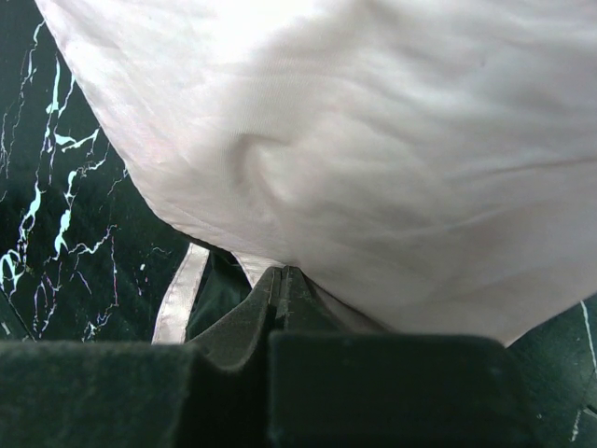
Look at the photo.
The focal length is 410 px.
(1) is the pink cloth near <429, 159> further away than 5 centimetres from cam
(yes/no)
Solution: Yes
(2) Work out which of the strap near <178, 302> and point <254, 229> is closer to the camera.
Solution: Point <254, 229>
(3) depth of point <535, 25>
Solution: 9.6 centimetres
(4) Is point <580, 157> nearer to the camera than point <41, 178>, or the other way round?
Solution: Point <580, 157>
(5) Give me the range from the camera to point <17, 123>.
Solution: 25.7 centimetres
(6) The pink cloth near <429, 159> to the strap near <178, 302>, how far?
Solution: 13.1 centimetres
